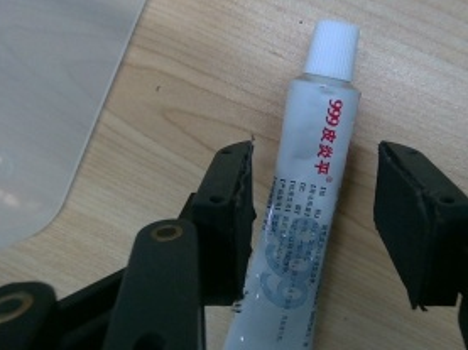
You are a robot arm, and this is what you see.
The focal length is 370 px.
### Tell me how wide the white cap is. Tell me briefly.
1.4 cm

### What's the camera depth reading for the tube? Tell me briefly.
11.4 cm from the camera.

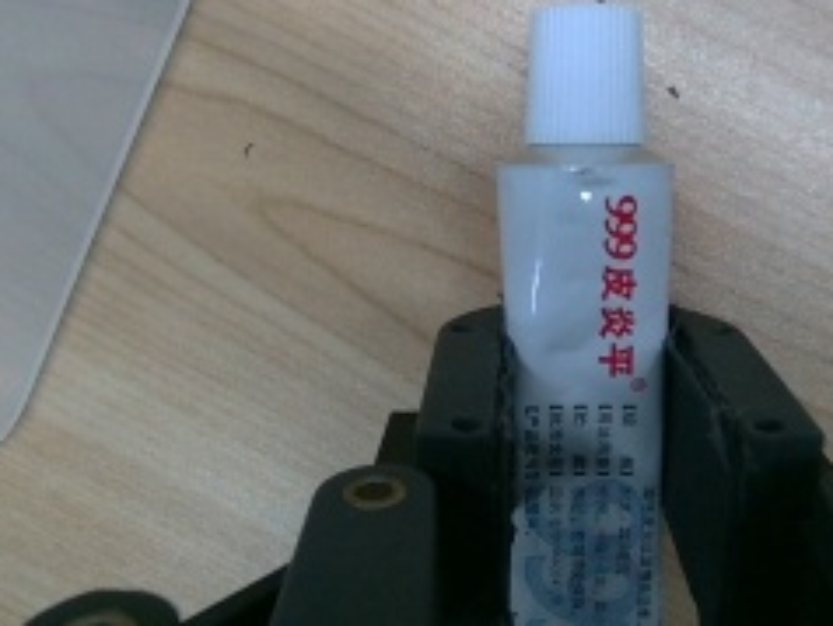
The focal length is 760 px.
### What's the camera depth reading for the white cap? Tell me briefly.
7.8 cm from the camera.

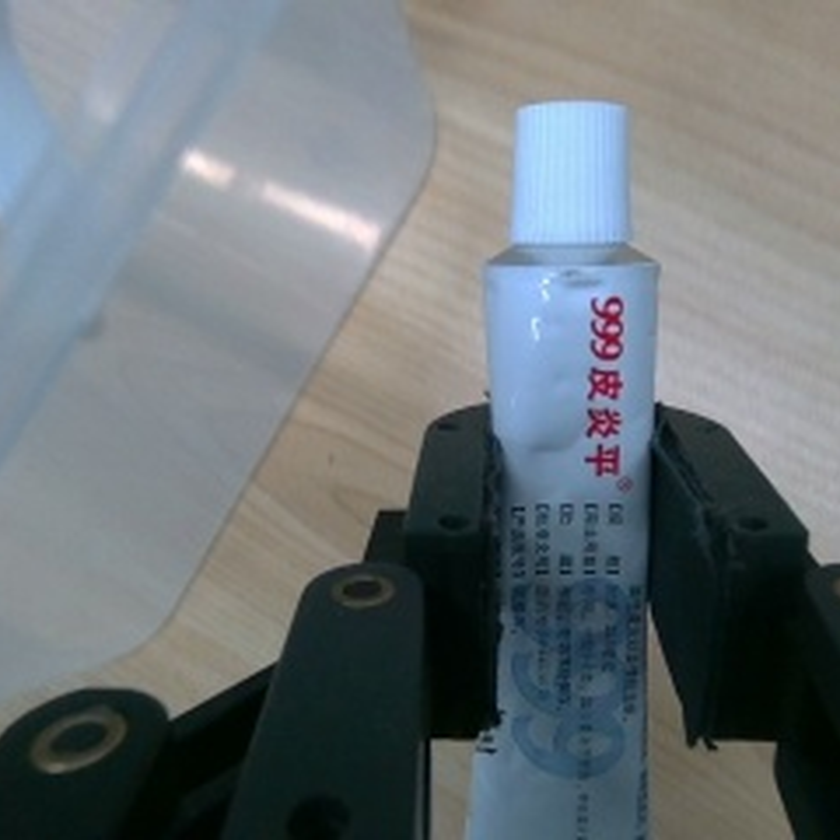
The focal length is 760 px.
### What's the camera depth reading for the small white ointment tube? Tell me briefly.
8.4 cm from the camera.

